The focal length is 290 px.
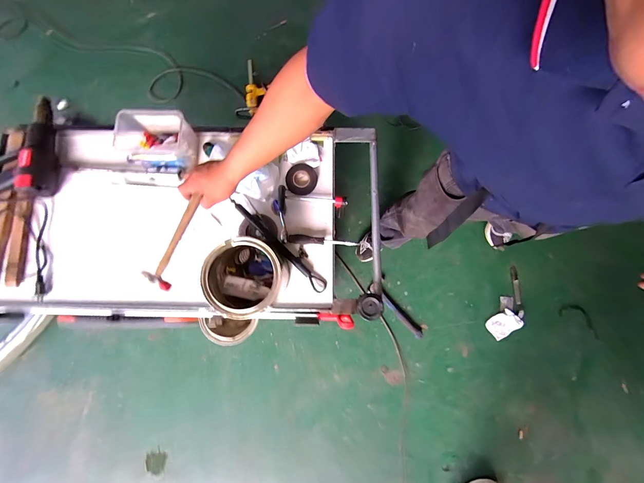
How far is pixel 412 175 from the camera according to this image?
1.506 meters

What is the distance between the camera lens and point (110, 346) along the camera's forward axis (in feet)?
4.356

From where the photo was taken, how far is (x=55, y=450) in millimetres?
1253

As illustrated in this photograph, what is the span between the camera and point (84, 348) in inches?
52.08

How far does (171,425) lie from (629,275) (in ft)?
7.061

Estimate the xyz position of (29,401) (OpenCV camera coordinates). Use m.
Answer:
(-1.276, 0.698, 1.283)

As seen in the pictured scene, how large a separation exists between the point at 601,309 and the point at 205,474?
6.360ft

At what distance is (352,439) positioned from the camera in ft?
4.285

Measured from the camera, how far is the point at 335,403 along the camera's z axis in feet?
4.395

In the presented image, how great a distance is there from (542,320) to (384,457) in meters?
0.975

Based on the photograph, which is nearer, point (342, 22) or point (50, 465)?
point (342, 22)

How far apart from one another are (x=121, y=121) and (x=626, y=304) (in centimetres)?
206.1

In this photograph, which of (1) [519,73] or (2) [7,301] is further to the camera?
(2) [7,301]

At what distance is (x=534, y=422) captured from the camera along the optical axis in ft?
4.432

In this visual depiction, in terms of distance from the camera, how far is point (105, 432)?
1273 millimetres

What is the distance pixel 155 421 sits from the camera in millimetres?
1291

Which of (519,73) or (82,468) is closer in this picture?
(519,73)

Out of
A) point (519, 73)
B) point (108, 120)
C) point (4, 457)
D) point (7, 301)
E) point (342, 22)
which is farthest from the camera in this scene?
point (108, 120)

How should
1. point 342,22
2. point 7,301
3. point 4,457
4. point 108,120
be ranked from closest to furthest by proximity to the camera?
point 342,22 < point 7,301 < point 4,457 < point 108,120

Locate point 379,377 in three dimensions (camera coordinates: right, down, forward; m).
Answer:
(0.268, 0.629, 1.363)

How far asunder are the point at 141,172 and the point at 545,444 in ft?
6.255

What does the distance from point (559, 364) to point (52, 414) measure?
90.46 inches

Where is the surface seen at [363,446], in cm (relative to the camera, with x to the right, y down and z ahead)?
(18.5, 90.5, 129.8)
